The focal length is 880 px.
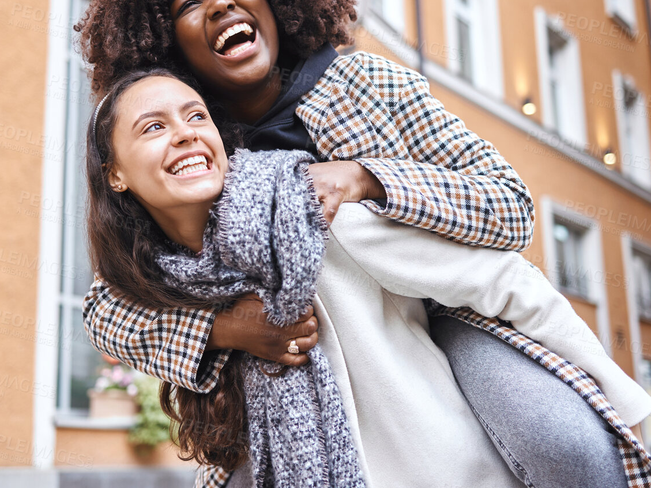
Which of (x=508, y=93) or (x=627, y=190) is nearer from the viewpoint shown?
(x=508, y=93)

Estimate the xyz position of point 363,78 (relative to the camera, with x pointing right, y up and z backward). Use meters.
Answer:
(0.10, 0.42, -2.20)

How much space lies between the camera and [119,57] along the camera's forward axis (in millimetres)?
2372

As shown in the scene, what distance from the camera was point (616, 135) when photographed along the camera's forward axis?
1630 cm

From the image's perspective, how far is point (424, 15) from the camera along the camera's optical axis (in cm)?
1143

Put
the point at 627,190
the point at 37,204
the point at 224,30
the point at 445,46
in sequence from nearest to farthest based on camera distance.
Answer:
the point at 224,30 → the point at 37,204 → the point at 445,46 → the point at 627,190

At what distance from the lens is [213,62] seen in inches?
89.4

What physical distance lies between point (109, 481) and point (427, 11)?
7973 millimetres

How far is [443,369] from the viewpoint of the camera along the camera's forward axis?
82.8 inches

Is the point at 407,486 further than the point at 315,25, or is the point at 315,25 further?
the point at 315,25

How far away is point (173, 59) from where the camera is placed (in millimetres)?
2438

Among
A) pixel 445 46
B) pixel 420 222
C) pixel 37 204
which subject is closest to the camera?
pixel 420 222

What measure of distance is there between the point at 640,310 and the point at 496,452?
14785mm

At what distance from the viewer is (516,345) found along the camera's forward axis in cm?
207

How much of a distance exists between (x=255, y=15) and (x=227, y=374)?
0.95 m

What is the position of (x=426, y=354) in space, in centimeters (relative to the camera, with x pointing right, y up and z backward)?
(24, -26, -209)

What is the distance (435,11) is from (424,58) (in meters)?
0.94

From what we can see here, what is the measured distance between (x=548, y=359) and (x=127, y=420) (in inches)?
173

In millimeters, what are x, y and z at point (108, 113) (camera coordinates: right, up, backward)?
(-535, 322, -2142)

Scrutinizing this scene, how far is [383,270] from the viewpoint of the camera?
1.93m

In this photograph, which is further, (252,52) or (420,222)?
(252,52)

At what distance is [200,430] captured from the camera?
2.05 meters

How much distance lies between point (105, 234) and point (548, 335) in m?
1.06
